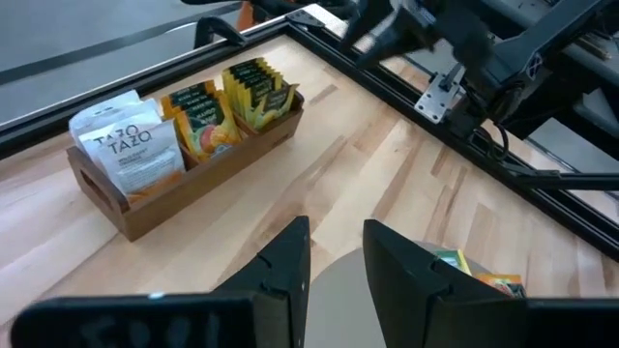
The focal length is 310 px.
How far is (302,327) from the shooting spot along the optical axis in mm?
89

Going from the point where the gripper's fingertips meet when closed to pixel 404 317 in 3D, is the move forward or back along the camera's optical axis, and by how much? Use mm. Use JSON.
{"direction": "back", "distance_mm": 37}

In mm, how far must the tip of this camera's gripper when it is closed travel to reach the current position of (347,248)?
261

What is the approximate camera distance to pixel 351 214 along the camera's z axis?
0.39m

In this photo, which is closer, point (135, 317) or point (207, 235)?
point (135, 317)

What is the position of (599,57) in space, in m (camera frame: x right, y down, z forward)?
(0.608, -0.252, 0.658)

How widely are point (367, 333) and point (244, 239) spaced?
6.13 inches

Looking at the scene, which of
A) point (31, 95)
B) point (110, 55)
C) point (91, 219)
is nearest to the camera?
point (91, 219)

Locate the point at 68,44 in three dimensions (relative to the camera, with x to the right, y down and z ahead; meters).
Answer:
(-1.254, -0.676, 1.591)

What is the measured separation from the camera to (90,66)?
1556 millimetres

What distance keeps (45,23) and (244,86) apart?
196.2 cm

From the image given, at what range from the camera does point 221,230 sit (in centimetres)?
32.5

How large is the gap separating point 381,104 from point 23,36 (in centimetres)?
190.5

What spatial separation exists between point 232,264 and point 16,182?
0.696 ft

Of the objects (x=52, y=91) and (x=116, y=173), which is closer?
(x=116, y=173)

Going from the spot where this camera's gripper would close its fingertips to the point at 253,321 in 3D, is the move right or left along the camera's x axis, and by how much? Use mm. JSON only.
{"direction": "left", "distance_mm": 17}

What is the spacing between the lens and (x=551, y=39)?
429 millimetres

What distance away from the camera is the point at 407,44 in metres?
0.31

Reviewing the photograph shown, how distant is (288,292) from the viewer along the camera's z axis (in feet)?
0.20

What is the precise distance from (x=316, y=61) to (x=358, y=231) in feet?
1.13

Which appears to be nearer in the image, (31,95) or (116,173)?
(116,173)

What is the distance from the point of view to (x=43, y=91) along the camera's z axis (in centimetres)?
137.5

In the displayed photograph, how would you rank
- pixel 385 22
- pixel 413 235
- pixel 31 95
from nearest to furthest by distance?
pixel 385 22, pixel 413 235, pixel 31 95

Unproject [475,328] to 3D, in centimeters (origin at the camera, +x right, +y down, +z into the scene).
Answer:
(2.5, 2.3, 4.8)

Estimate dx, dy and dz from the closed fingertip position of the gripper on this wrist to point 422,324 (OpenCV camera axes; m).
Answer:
(0.013, 0.012, -0.045)

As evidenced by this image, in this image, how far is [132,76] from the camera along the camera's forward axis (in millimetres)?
384

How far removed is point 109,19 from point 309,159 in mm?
2032
